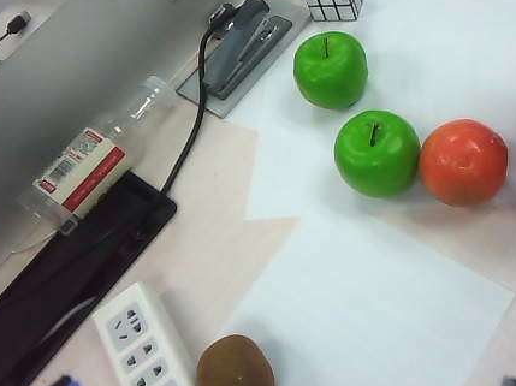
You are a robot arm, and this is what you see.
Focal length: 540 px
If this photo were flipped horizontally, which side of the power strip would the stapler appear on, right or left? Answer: left
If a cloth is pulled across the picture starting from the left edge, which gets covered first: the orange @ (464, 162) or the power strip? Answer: the power strip
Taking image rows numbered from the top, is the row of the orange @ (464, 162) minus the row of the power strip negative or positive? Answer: negative
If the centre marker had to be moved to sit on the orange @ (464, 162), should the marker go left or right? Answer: right
